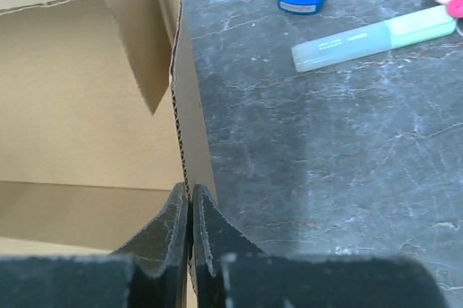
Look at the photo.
To turn away from the green highlighter @ (x=428, y=24), should the wrist camera pan left or right?
Left
Suppose the picture is rotated 270 degrees clockwise. Is the box @ (x=58, y=127) then in the top or bottom half?
Bottom
